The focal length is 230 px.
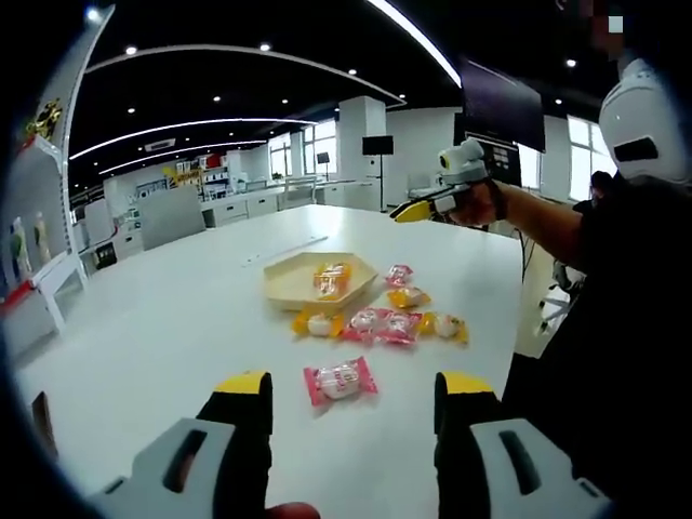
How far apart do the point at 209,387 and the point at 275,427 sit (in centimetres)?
10.0

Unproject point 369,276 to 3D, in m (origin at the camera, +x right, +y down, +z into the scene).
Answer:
(0.030, 0.023, 0.419)

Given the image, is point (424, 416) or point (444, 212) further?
point (444, 212)

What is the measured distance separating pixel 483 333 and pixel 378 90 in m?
4.615

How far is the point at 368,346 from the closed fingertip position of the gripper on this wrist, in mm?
164

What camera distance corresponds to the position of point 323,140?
5.373m

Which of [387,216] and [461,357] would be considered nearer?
[461,357]

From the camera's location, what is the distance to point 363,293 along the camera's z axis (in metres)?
0.398

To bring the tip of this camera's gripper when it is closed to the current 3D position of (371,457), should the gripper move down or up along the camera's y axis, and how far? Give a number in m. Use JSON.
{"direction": "down", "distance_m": 0.114}

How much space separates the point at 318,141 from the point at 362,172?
7.421ft

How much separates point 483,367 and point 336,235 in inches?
23.68

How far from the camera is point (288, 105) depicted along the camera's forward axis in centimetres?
413.1

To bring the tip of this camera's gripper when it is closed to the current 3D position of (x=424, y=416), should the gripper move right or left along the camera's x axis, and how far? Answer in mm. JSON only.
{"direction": "right", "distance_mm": 71}

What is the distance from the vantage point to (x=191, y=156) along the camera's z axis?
516.8 cm

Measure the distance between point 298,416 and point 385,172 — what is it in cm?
549.1

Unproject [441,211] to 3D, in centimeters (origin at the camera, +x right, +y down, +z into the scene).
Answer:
(13.9, -8.2, 33.4)

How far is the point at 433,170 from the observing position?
4.449 metres

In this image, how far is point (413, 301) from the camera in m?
0.350

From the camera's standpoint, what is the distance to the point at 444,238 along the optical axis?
0.692 metres

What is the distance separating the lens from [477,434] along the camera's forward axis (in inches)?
1.92

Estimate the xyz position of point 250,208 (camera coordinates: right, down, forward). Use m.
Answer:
(-1.154, -0.622, 2.326)

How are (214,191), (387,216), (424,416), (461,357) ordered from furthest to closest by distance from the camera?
1. (214,191)
2. (387,216)
3. (461,357)
4. (424,416)

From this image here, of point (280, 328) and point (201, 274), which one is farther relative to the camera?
point (201, 274)

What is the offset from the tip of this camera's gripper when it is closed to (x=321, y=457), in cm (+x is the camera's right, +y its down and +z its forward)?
(-2.4, 11.5, 1.6)

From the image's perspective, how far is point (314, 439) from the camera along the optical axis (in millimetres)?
158

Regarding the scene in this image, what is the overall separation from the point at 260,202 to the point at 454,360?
260.5cm

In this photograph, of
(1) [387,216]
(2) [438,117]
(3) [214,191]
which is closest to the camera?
(1) [387,216]
